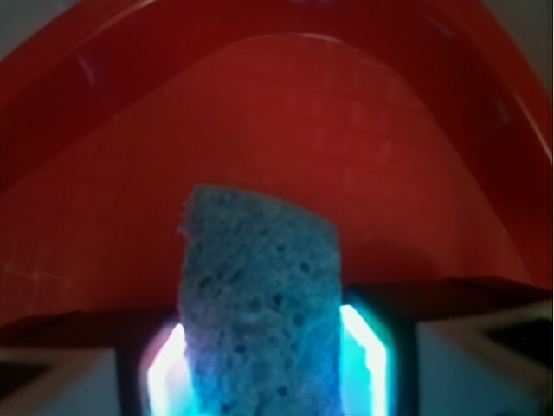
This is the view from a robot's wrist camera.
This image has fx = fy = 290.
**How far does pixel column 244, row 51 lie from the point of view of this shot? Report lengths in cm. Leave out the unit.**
7.5

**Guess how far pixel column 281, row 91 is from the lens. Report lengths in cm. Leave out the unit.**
7.5

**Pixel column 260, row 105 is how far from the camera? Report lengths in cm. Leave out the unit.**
7.4

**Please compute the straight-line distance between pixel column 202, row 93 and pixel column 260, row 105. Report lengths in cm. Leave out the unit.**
1.6

